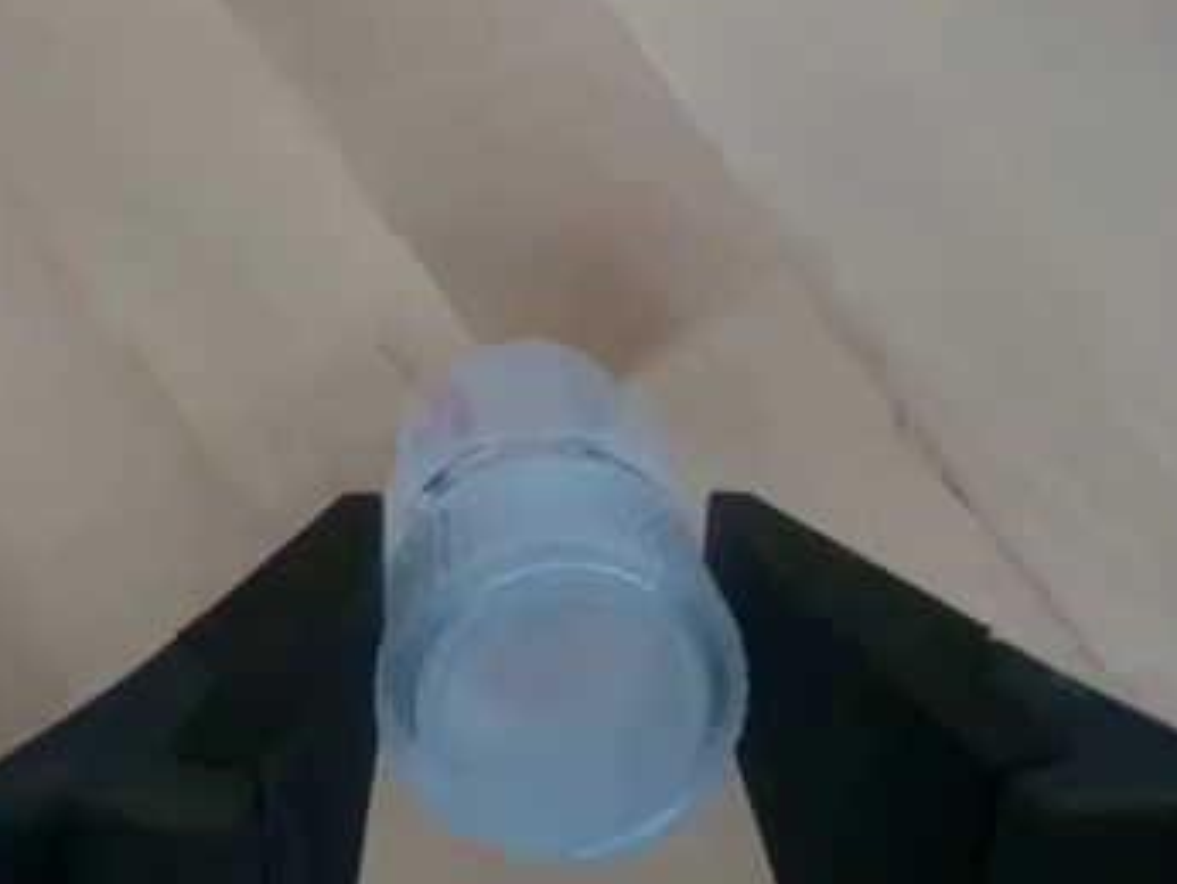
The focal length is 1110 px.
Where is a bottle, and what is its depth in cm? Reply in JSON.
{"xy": [561, 670], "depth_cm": 8.7}
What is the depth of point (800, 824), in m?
0.084
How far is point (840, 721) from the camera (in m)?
0.077
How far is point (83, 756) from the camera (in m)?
0.060
